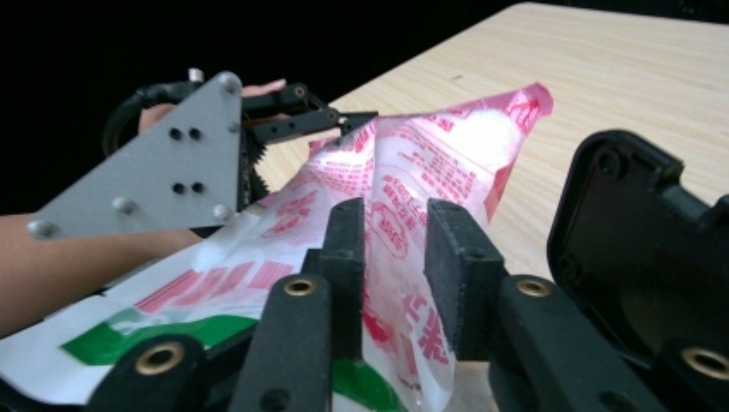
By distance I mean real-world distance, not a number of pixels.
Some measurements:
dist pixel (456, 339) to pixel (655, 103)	15.1 in.
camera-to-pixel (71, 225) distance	5.1 in.
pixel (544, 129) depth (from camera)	14.3 in.
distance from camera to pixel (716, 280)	3.5 in.
